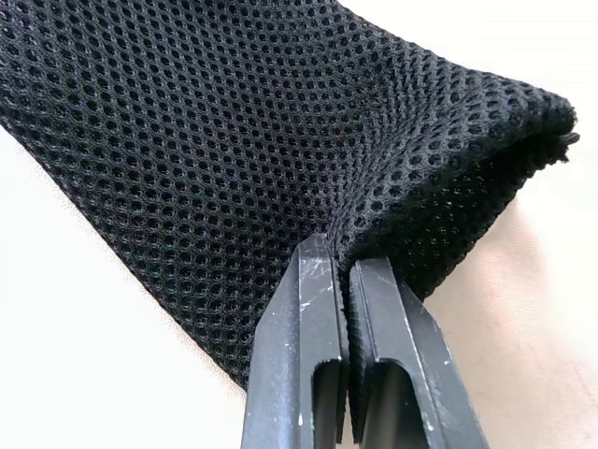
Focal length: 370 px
Check which of the spot at (71, 260) and the spot at (500, 133) is farther from the camera. spot at (71, 260)
Tell me how far into the scene the black drawstring pouch near (234, 140) sits, measured from the camera. Measure in centimeters. Number only. 10.3
Identify the one closer to the camera: the spot at (24, 33) or the spot at (522, 312). spot at (24, 33)
How far is it from the spot at (67, 42) over to the black drawstring pouch near (234, 140) in centimeters? Number only. 4.8
